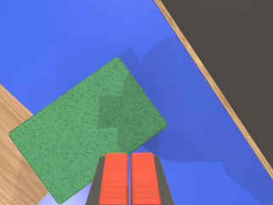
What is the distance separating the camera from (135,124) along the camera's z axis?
0.192 metres

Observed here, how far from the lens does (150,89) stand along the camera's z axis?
0.770ft

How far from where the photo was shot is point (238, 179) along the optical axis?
0.758ft

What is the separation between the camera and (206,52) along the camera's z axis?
35.64 inches

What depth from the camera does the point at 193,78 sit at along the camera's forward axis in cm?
23.8

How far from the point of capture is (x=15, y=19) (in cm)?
23.3

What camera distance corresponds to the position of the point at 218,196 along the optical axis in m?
0.228

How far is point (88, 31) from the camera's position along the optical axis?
237mm

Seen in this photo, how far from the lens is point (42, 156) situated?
18.5 centimetres
